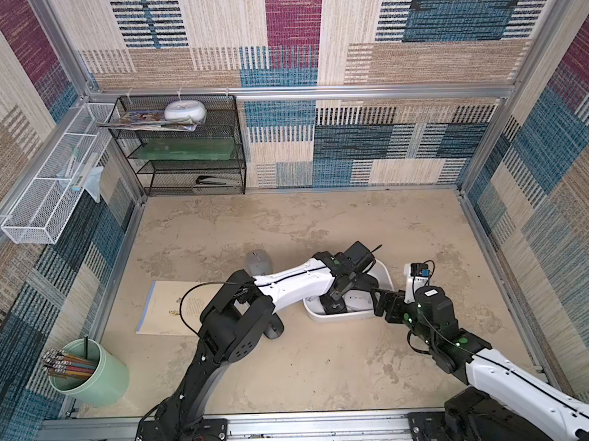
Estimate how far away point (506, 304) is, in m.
0.958
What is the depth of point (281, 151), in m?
1.148
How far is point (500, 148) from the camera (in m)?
1.062
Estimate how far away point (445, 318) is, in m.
0.644
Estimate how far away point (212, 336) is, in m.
0.562
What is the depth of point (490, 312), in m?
0.933
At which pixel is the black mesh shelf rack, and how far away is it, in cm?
(181, 144), 109.0 cm
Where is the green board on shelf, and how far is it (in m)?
(184, 149), 0.986 m
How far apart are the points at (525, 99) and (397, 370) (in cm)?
81.6
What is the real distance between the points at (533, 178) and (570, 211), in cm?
15.1
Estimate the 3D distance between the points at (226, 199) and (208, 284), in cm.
72.8
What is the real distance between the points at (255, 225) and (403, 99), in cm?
60.0
